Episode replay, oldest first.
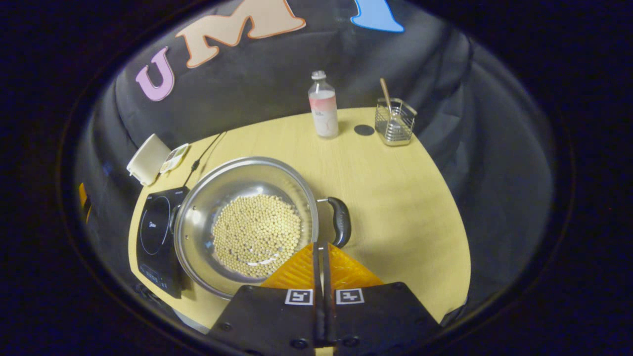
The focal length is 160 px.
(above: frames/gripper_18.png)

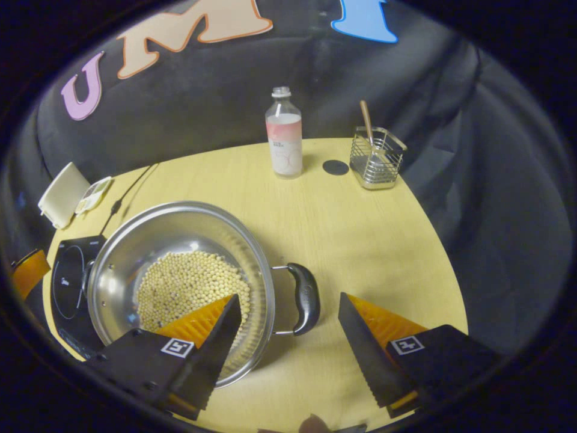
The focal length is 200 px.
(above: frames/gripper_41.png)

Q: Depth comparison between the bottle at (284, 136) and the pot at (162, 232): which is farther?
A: the bottle
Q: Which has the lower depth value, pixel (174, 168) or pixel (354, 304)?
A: Pixel (354, 304), by the look of it.
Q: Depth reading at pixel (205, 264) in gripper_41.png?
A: Somewhere near 9.7 inches.
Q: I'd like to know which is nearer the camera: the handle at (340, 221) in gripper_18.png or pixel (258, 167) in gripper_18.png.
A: The handle at (340, 221) in gripper_18.png is closer to the camera.
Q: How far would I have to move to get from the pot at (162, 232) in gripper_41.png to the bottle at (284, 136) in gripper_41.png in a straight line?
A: Just about 10.4 inches.
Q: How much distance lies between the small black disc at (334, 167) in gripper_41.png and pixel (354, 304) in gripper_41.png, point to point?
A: I'd say 13.2 inches.
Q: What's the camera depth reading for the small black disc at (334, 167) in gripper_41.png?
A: That's 15.3 inches.
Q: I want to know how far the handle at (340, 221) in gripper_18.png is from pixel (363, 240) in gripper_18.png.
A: Roughly 3.1 inches in a straight line.
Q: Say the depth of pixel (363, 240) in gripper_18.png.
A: Roughly 9.0 inches from the viewpoint.
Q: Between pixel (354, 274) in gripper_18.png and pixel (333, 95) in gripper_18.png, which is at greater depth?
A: The more distant is pixel (333, 95) in gripper_18.png.
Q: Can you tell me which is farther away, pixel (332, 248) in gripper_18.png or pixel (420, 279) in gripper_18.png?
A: I think pixel (420, 279) in gripper_18.png.
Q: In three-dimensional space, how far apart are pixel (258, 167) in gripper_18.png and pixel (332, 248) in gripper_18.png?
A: My estimate is 8.0 inches.
